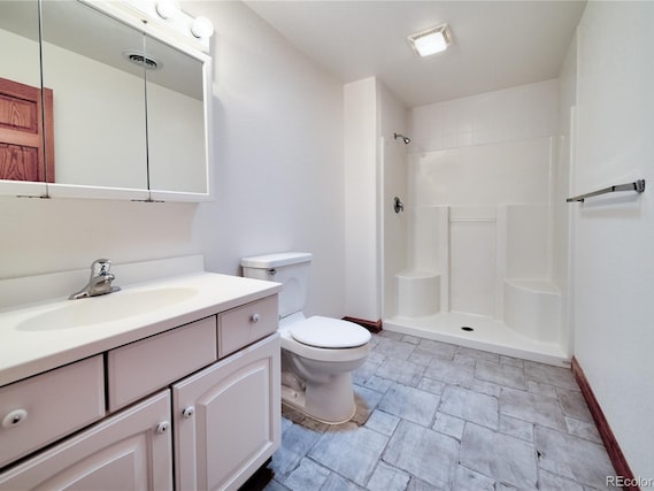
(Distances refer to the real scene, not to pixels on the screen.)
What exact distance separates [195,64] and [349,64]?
4.54ft

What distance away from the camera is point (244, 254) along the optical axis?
1663 millimetres

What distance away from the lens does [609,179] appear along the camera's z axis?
4.55 feet

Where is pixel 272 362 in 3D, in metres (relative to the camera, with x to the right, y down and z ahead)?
(-0.21, 0.45, 1.14)

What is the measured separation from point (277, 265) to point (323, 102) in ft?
4.82

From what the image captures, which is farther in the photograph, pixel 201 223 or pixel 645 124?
pixel 201 223

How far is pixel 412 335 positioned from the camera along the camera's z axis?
8.61 ft

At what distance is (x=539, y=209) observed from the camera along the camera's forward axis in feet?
9.07

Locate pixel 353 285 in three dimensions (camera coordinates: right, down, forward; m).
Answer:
(0.23, 0.37, 2.71)

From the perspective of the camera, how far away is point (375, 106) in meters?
2.52

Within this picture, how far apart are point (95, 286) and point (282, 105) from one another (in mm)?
1507

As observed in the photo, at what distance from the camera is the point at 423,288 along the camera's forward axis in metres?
2.91

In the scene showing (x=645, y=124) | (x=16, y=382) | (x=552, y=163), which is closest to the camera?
(x=16, y=382)

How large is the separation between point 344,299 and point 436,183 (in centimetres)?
158

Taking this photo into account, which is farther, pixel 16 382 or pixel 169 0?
pixel 169 0

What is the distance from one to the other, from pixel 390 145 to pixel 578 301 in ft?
5.95

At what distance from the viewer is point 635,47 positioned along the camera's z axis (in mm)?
1125

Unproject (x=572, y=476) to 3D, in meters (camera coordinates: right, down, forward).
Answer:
(0.96, 0.91, 1.22)

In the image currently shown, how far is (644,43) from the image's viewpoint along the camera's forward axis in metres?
1.06

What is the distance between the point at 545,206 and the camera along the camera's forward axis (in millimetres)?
2747

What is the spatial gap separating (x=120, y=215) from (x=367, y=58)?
6.56 ft

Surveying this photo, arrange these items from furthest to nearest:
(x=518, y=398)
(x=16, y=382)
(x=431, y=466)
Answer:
(x=518, y=398) > (x=431, y=466) > (x=16, y=382)
